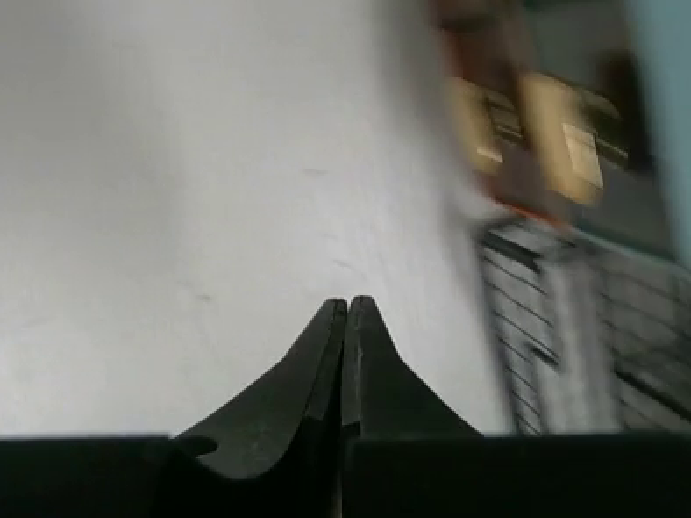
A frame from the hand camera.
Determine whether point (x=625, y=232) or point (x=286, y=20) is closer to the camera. point (x=625, y=232)
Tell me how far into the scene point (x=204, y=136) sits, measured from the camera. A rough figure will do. ~0.29 meters
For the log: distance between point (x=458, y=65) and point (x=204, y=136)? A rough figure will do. ~0.11 meters
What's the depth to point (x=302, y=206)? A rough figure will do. ~0.31 meters
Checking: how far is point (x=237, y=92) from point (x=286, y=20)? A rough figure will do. ~0.04 meters
